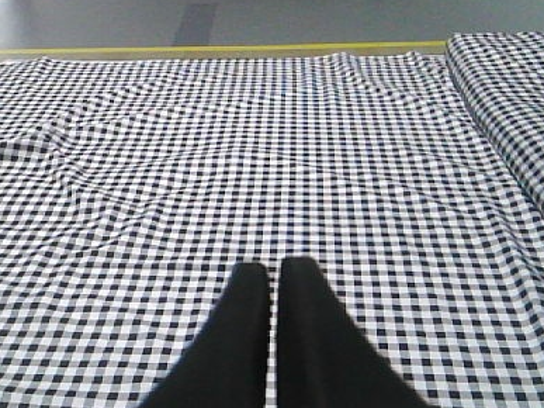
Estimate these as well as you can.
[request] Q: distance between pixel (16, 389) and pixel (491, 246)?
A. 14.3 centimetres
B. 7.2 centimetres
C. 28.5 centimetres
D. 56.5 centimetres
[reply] D
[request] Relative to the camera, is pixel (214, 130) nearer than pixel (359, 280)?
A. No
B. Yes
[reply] A
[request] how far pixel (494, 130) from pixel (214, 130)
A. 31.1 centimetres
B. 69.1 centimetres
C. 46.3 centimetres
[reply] C
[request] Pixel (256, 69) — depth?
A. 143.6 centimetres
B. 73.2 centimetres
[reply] A
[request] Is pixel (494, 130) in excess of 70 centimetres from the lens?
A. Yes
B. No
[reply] A
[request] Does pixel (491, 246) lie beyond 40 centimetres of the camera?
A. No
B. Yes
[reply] B
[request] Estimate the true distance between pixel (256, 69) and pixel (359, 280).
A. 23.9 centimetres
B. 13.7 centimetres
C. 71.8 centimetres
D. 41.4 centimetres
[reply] C
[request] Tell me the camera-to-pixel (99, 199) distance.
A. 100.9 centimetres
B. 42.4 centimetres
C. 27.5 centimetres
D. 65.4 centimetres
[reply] A
